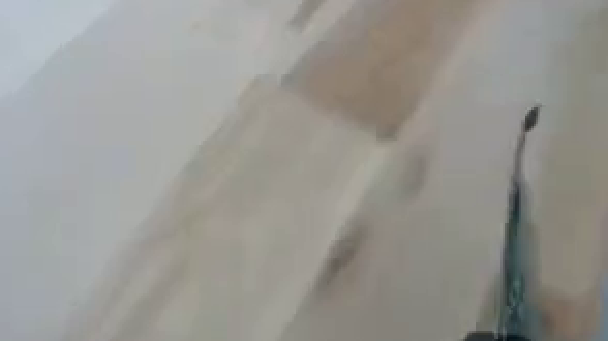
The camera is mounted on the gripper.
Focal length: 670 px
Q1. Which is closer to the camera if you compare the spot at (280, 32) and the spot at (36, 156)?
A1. the spot at (36, 156)

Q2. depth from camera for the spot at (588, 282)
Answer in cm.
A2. around 18.7 cm

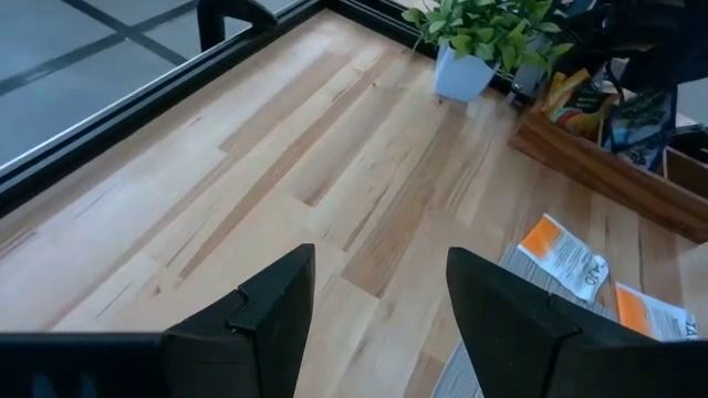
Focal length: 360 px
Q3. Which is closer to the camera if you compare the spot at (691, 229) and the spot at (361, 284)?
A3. the spot at (361, 284)

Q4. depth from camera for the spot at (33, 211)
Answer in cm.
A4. around 27.0 cm

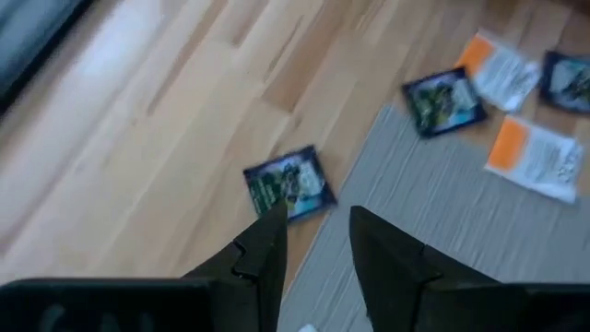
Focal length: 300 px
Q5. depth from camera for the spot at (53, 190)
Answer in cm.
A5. around 29.9 cm

